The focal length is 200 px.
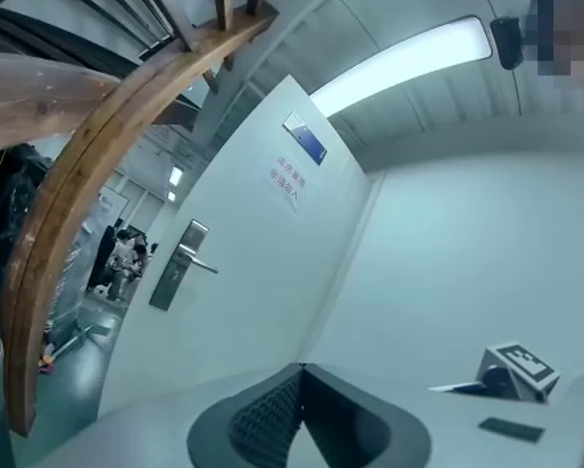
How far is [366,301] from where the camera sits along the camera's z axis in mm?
972

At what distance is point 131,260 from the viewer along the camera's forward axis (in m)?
3.274

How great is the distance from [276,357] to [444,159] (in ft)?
5.165

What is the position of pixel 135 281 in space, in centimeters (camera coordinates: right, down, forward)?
(-280.2, 76.7, 300.7)

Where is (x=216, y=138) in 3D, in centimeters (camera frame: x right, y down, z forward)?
(-105.9, -136.7, 268.0)

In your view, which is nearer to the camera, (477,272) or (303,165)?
(477,272)

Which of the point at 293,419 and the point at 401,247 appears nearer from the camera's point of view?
the point at 293,419

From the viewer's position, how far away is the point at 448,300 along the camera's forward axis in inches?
27.80

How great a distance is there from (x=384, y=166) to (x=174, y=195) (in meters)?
4.358

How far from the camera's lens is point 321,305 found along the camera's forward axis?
1.117 metres

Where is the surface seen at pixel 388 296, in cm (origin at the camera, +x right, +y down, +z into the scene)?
(48.7, 30.4, 90.7)

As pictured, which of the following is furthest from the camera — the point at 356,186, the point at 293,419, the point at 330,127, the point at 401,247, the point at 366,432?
the point at 356,186

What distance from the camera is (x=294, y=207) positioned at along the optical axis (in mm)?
987

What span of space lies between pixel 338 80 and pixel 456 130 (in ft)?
2.963

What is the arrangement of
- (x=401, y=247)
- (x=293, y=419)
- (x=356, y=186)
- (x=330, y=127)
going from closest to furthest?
1. (x=293, y=419)
2. (x=401, y=247)
3. (x=330, y=127)
4. (x=356, y=186)

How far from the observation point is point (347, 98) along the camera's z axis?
115.2 cm

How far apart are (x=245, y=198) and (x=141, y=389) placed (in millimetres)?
898

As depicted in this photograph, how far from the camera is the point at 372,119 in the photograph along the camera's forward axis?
5.068ft

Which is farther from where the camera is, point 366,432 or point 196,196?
point 196,196

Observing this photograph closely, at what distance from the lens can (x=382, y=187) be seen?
1.332 meters

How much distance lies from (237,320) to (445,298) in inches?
36.75

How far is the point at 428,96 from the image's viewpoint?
45.03 inches

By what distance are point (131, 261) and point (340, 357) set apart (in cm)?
406.4
